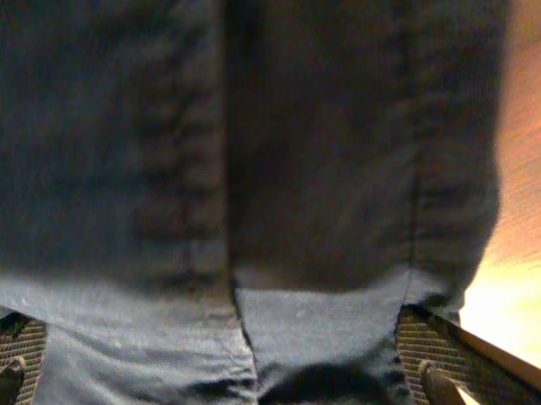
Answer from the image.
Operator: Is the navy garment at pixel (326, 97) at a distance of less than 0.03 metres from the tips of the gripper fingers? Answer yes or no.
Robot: no
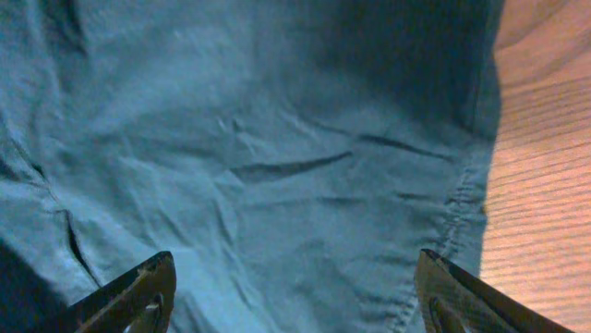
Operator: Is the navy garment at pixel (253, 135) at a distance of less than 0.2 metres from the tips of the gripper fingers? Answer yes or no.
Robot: yes
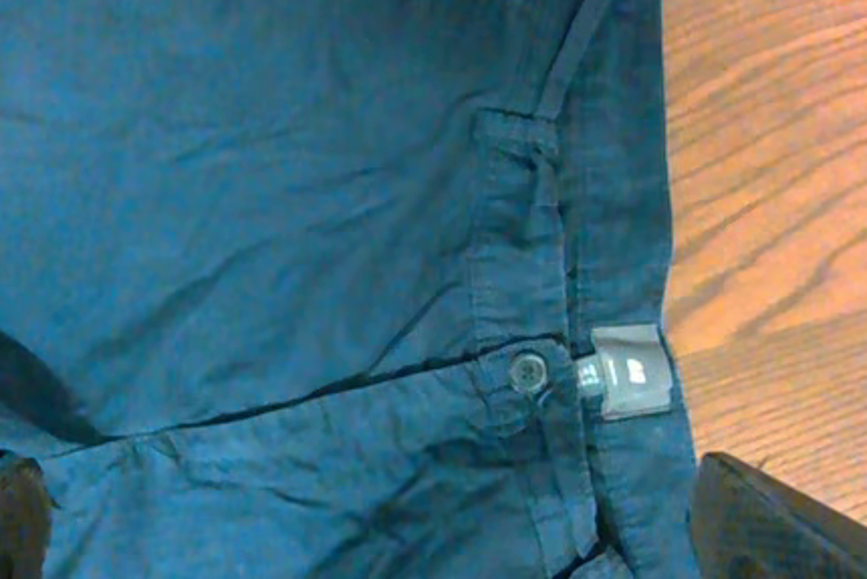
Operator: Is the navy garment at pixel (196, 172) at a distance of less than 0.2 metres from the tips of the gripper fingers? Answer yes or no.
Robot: no
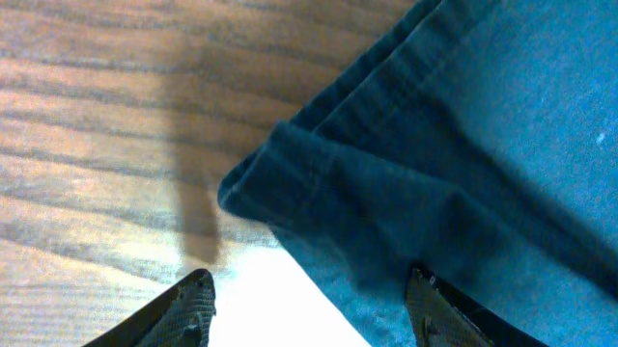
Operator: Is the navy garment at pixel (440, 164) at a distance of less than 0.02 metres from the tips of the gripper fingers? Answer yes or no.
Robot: no
